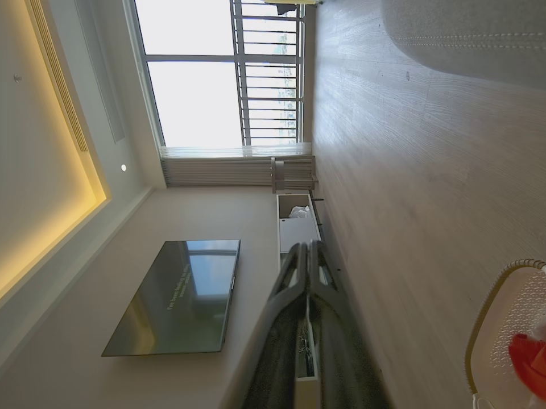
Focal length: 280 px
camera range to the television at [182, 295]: 2.13 meters
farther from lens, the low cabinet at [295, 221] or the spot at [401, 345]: The low cabinet at [295, 221]
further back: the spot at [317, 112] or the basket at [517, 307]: The spot at [317, 112]
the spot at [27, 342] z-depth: 2.04 meters
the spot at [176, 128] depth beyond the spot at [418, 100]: 2.85 meters
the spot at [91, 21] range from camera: 2.93 meters
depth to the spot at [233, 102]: 3.53 meters
